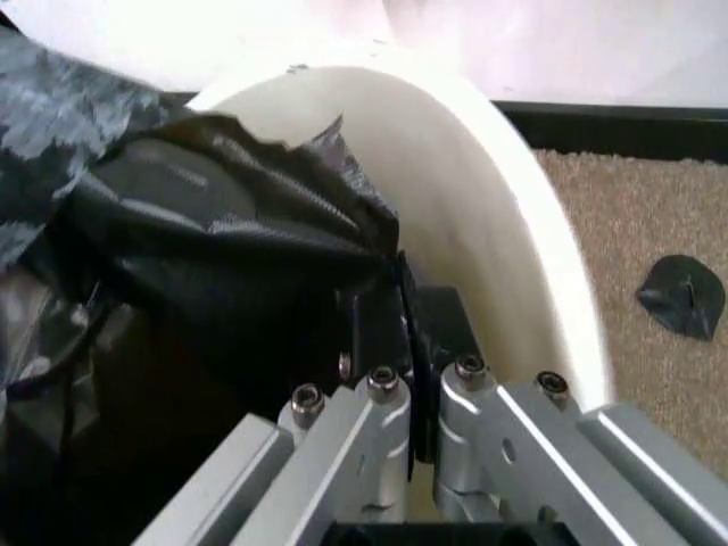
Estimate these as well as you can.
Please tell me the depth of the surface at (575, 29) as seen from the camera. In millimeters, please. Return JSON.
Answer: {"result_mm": 329}
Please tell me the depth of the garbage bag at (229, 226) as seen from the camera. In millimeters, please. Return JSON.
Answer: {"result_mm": 125}
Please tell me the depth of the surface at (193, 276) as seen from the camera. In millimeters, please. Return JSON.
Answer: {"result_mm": 130}
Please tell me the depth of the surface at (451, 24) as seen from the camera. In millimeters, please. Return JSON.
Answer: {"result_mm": 364}
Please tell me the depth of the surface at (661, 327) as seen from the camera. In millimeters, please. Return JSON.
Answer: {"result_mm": 347}
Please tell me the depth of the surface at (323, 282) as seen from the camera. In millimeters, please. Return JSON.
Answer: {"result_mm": 129}
